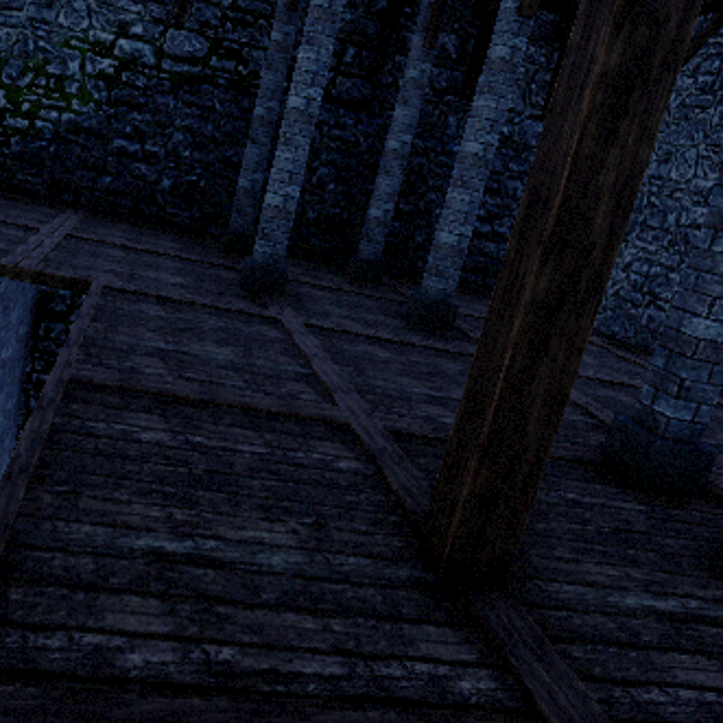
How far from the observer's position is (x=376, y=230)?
12647 mm

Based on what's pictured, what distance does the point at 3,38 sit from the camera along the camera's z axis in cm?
1211

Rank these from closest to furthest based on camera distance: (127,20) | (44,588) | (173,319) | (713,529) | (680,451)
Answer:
(44,588)
(713,529)
(680,451)
(173,319)
(127,20)

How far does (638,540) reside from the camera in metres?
4.53

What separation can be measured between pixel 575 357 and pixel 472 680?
1.36 m

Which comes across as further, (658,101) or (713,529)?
(713,529)

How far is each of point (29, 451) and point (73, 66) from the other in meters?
11.8

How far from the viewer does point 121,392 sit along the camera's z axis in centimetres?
449

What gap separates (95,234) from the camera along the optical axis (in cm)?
1035

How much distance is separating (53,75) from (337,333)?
8942 mm

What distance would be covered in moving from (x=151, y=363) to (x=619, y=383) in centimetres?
627

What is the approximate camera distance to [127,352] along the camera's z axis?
5303 millimetres

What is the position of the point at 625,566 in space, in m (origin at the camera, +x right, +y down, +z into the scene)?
(1.40, 1.10, 4.11)

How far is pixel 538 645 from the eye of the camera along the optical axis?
3.05 m

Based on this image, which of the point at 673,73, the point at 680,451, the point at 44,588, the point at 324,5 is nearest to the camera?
the point at 44,588

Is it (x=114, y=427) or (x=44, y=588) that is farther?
(x=114, y=427)

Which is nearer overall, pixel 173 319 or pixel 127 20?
pixel 173 319

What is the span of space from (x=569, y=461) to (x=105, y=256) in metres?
6.29

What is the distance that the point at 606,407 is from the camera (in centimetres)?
786

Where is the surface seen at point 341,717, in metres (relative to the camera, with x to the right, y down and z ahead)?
(-0.08, 1.12, 2.31)

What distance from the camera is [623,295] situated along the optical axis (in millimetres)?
13897

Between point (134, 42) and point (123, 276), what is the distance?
7.28 meters

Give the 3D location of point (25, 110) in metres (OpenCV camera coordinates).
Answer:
(-6.56, -4.90, 12.59)
